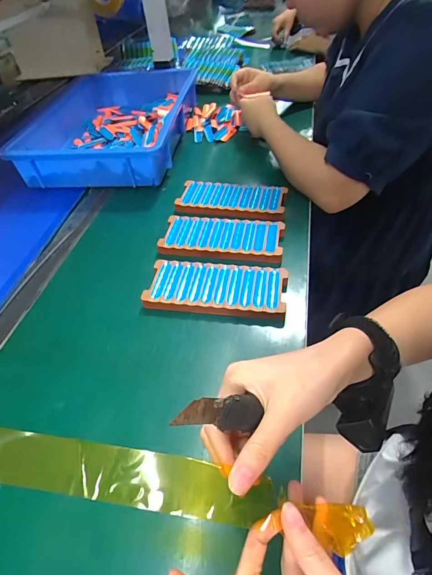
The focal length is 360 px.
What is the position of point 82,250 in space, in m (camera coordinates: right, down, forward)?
(-0.202, -0.056, 0.543)

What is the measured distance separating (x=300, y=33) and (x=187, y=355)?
146.0 centimetres

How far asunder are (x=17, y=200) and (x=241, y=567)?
65.0 centimetres

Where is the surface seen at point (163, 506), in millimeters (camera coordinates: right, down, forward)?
(-30, 125, 205)

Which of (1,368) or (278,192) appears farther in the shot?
(278,192)

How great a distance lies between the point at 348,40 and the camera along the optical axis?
68.0 centimetres

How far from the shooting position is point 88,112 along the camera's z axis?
1009 millimetres

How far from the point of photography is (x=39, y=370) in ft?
1.303

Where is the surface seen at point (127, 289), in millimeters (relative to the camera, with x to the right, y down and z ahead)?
(-122, 3, 491)

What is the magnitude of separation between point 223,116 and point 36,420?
2.489 ft

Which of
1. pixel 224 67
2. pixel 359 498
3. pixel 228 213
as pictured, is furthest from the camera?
pixel 224 67

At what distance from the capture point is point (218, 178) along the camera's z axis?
28.19 inches

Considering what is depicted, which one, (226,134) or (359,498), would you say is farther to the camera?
(226,134)

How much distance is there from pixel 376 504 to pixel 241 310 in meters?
0.266

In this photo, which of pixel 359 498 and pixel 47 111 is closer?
pixel 359 498

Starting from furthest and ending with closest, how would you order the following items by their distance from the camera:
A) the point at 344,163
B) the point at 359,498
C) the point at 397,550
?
the point at 344,163, the point at 359,498, the point at 397,550

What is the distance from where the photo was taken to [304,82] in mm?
875

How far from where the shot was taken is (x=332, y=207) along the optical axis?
0.563 meters

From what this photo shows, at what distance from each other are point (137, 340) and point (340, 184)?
369 millimetres

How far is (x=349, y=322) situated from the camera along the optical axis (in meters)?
0.286

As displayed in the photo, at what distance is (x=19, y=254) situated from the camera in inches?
22.20

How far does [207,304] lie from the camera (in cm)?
42.7

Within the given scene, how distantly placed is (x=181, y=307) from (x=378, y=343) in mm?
233
